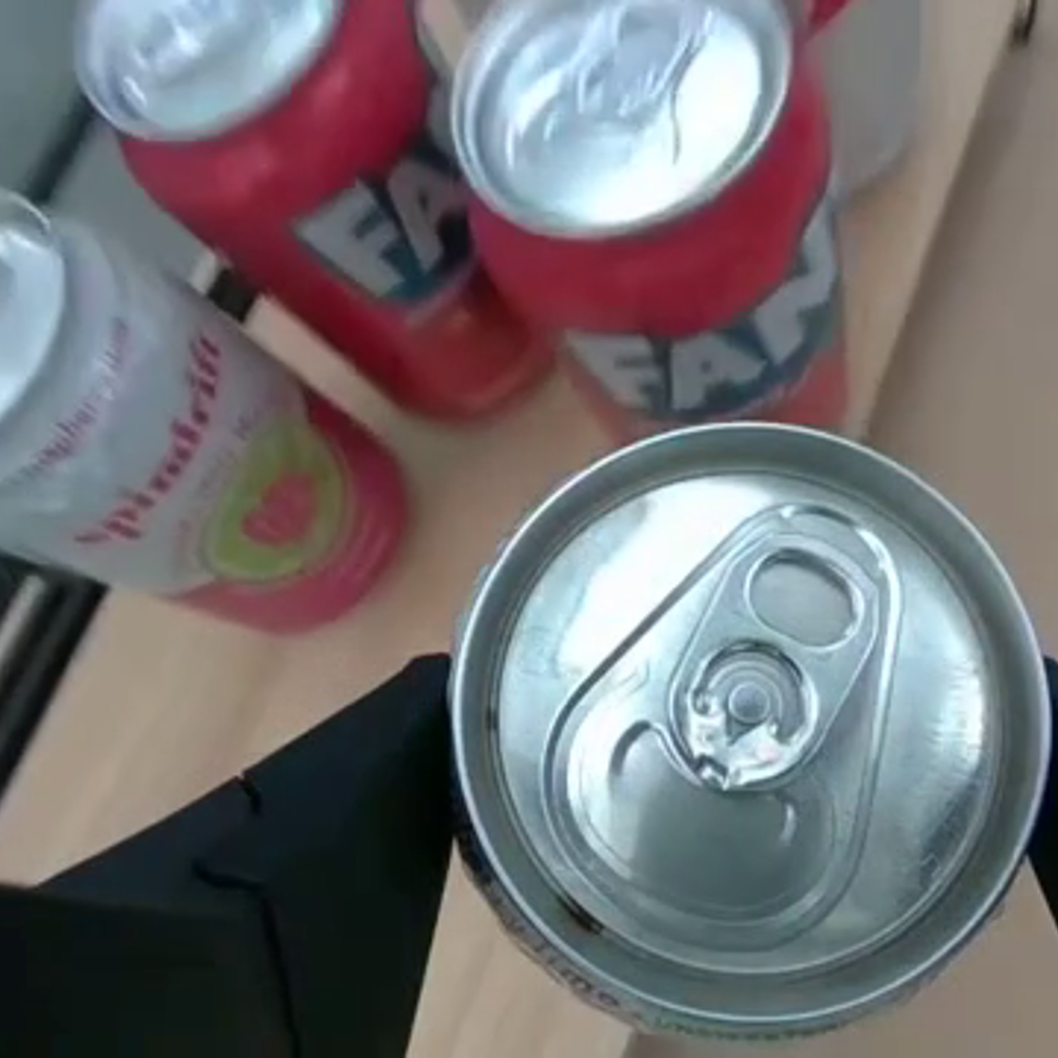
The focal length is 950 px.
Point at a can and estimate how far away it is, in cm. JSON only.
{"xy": [750, 692], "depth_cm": 8.8}
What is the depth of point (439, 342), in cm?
23.1
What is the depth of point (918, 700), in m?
0.090
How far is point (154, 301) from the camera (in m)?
0.177
